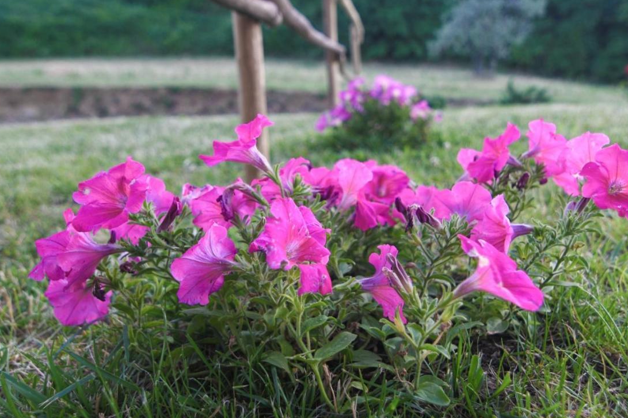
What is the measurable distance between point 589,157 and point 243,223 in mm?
814

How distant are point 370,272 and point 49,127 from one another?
6.78 metres

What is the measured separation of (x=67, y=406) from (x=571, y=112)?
18.5 ft

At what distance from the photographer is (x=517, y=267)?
1.13m

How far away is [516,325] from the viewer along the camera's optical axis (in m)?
1.15

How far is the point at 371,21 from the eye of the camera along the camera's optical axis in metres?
22.3

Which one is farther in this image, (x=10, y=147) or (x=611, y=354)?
(x=10, y=147)

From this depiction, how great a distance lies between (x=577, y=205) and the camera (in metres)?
1.05

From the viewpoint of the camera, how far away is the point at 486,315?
1124 mm

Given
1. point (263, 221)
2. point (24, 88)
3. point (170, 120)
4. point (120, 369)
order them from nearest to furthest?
point (263, 221), point (120, 369), point (170, 120), point (24, 88)

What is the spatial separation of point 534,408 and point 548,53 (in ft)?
66.2

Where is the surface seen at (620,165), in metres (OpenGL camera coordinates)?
(0.64, 0.09, -0.98)

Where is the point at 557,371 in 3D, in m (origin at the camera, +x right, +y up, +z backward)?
(0.54, -0.36, -1.03)

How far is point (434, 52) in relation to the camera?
57.5 feet

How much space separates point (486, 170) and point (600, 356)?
512mm

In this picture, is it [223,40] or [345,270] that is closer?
[345,270]

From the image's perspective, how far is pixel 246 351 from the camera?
3.51 ft

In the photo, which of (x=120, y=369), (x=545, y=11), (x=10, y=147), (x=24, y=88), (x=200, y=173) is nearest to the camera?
(x=120, y=369)

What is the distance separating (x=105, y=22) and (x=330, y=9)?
2064 centimetres

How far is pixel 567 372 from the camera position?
1.06 metres

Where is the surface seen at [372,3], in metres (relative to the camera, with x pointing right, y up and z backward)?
(2.71, 9.54, -22.38)

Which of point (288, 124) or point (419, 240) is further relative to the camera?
point (288, 124)

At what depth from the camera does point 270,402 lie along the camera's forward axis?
101 cm
